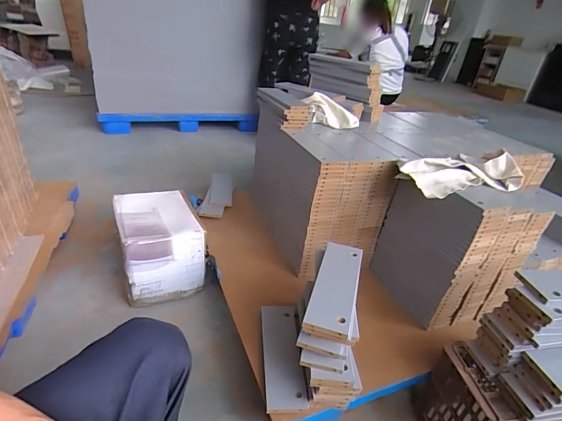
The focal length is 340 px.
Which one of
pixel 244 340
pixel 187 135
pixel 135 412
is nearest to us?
pixel 135 412

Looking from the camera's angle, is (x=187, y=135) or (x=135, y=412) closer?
(x=135, y=412)

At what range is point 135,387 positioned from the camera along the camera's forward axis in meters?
0.376

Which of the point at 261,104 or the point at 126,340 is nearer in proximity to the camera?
the point at 126,340

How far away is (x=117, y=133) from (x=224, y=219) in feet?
4.349

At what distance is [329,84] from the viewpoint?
1.292 metres

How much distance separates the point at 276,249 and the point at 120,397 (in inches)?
32.56

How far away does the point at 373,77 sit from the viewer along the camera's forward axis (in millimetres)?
1135

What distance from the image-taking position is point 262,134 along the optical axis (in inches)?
46.78

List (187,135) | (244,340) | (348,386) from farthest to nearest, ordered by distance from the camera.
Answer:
(187,135), (244,340), (348,386)

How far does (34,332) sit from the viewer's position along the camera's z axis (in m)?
0.968

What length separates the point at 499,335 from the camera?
63.6 cm

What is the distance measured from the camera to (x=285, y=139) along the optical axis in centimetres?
107.6

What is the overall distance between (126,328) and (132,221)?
2.101 feet

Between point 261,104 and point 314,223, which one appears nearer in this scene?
point 314,223

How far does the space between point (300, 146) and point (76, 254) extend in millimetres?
807

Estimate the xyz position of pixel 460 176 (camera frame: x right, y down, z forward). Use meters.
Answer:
(0.437, -0.084, 0.838)

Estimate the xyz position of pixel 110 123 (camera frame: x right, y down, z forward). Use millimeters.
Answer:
(-1031, -528, 2086)

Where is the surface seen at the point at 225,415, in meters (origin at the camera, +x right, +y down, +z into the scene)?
(-0.128, 0.472, 0.790)

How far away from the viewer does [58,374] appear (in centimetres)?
38.1

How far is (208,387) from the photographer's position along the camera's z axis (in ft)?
2.687

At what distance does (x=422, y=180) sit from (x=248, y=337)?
57.1 cm

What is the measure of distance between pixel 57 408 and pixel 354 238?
0.789 metres
